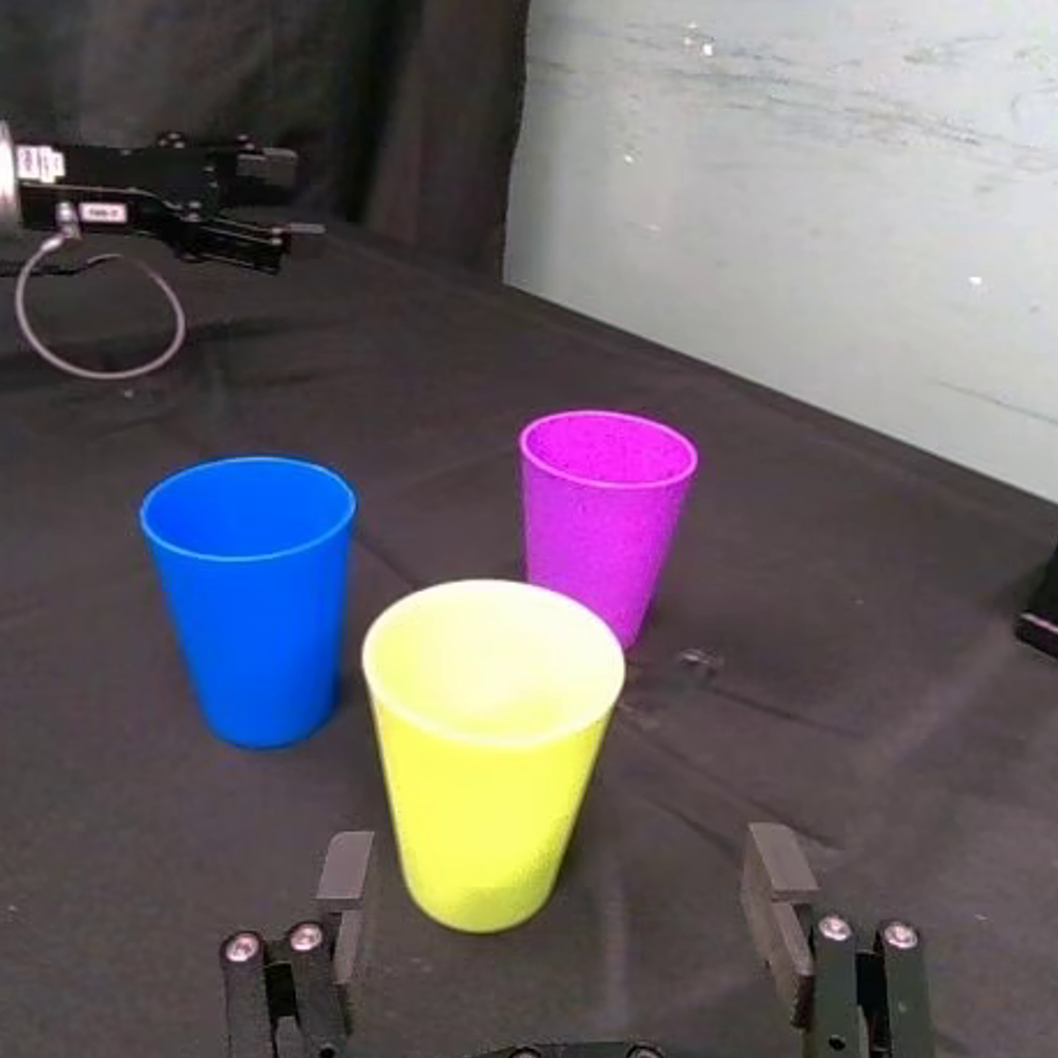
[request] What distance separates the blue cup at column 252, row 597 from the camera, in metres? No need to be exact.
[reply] 0.26 m
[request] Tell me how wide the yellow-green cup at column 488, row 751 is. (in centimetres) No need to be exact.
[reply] 6 cm
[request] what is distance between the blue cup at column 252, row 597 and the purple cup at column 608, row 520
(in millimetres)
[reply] 121 mm
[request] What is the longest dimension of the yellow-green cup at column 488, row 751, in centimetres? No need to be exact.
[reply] 9 cm
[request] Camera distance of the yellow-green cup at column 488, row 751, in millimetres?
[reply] 198 mm
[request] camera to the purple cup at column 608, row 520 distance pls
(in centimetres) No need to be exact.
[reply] 31 cm
